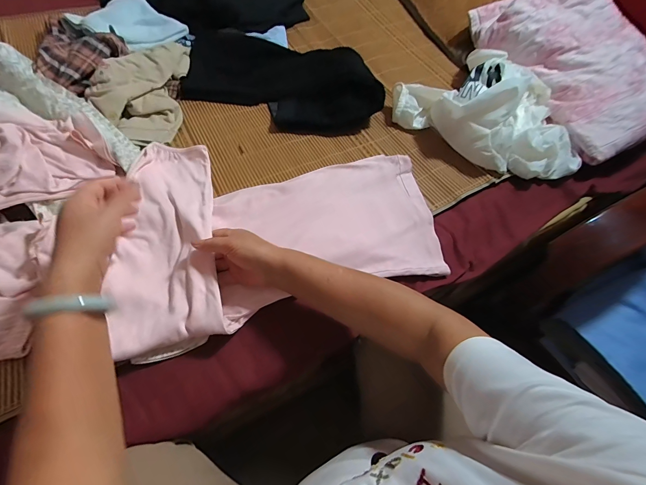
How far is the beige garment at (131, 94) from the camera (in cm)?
65.4
